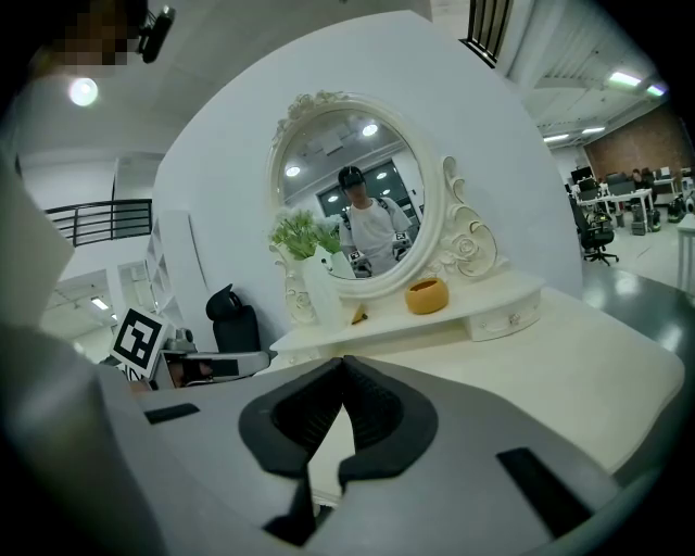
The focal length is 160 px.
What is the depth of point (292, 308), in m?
0.557
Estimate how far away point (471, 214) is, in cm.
32.8
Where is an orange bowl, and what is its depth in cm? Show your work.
Position in the image: (425, 295)
Edge pixels: (405, 300), (448, 292)
Size in pixels = √((448 − 405)² + (300 − 292)²) = 44 px
Actual size ≈ 9.4 cm
Distance from the camera = focal length × actual size ÷ size in pixels = 160 × 9.4 ÷ 44 = 34.2 cm
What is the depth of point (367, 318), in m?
0.437
